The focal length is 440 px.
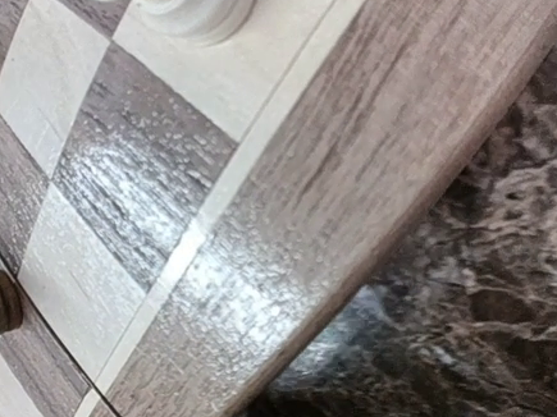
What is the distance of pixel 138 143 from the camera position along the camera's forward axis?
0.239 feet

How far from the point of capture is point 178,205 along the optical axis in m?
0.071

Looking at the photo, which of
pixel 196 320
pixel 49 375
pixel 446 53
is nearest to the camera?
pixel 446 53

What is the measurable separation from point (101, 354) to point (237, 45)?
0.067m

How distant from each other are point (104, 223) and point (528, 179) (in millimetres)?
76

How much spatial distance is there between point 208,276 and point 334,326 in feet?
0.093

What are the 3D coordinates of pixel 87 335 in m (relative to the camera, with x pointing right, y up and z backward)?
(-0.041, -0.027, -0.085)

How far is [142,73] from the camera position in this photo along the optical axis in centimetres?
7.1

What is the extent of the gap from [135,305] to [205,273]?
1.9 cm

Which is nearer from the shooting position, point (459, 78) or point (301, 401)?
point (459, 78)

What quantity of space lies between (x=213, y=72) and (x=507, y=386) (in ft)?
0.245

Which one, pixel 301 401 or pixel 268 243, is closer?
pixel 268 243

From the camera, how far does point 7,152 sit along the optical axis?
0.306 ft

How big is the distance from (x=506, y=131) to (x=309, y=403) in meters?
0.066

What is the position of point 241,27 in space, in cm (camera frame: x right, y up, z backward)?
(-0.5, 2.7, -6.1)

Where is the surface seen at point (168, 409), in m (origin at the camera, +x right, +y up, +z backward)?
(-0.021, -0.039, -0.077)

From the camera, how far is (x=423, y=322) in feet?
0.246

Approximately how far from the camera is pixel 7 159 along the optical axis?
94 mm

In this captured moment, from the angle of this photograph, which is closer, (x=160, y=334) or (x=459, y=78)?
(x=459, y=78)

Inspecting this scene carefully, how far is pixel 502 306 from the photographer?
6.8cm

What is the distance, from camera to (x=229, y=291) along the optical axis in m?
0.068

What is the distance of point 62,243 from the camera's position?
86 millimetres

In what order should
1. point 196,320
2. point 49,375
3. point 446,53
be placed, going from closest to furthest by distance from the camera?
point 446,53 < point 196,320 < point 49,375
